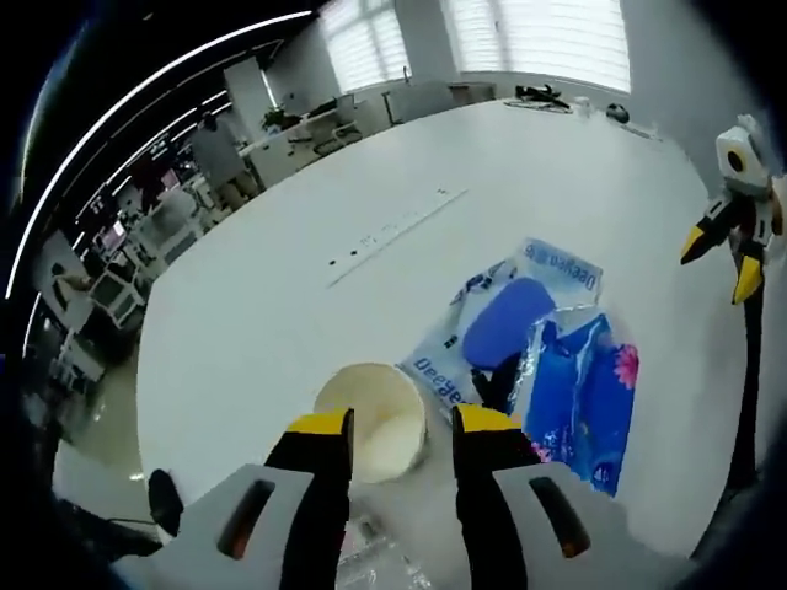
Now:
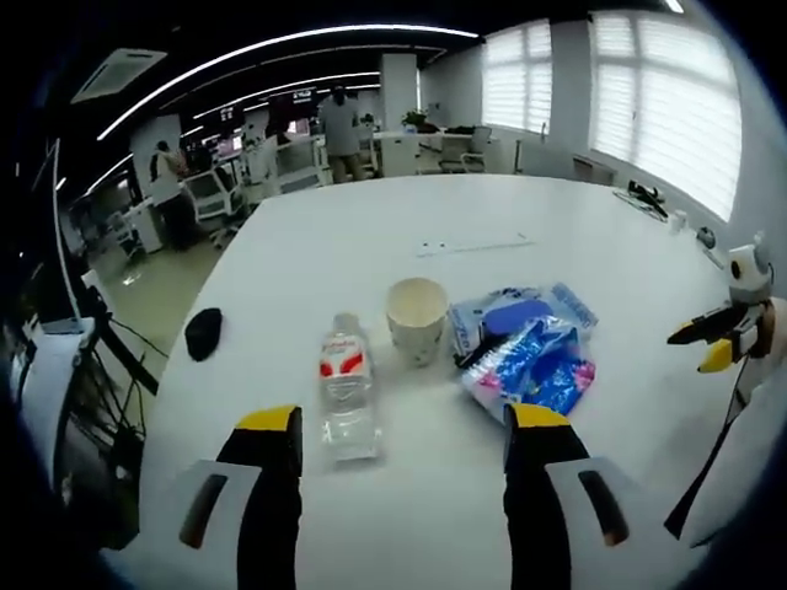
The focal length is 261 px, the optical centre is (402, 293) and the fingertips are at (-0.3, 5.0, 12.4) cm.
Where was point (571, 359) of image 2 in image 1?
[607, 354]
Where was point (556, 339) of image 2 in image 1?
[587, 345]
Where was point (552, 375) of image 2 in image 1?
[595, 390]
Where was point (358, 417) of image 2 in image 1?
[370, 570]
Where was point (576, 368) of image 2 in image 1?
[615, 361]
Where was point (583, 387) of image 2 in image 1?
[632, 381]
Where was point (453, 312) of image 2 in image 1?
[422, 367]
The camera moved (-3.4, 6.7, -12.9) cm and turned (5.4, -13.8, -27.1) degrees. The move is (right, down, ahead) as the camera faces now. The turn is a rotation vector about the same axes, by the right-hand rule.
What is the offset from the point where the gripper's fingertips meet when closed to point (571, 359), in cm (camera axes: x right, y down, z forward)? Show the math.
In image 1: (607, 354)
Lens distortion: too large to triangulate
Depth ~ 24.5 cm
Right of the camera ~ 19.2 cm
Down from the camera ~ 7.5 cm
From the fingertips = (right, down, depth) - fingertips = (19.2, 7.5, 24.5) - (-0.3, 5.0, 12.4) = (19.5, 2.5, 12.1) cm
If I closed now, would that point be between the fingertips? no
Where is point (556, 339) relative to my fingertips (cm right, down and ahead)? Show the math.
In image 1: (587, 345)
Lens distortion: too large to triangulate
Depth ~ 24.7 cm
Right of the camera ~ 16.9 cm
Down from the camera ~ 5.0 cm
From the fingertips = (right, down, depth) - fingertips = (16.9, 5.0, 24.7) - (-0.3, 5.0, 12.4) = (17.2, 0.0, 12.3) cm
If I closed now, would that point be between the fingertips? no
